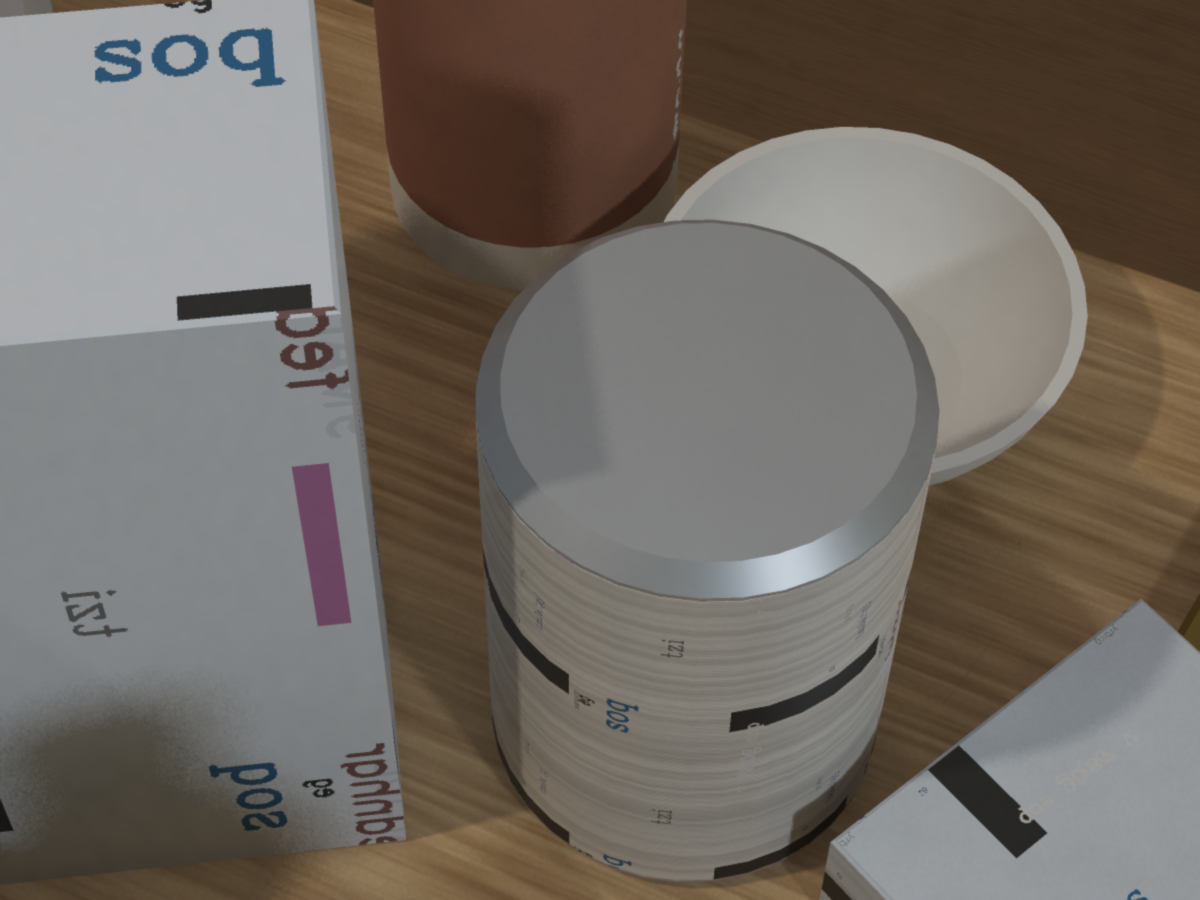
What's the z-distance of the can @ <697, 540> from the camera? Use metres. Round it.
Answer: 0.39 m.
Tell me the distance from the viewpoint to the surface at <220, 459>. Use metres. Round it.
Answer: 0.37 m.
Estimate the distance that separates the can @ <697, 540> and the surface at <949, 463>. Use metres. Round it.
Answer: 0.12 m.
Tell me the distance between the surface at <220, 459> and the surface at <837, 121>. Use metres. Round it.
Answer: 1.48 m.
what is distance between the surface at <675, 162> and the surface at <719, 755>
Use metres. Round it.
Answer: 0.17 m.
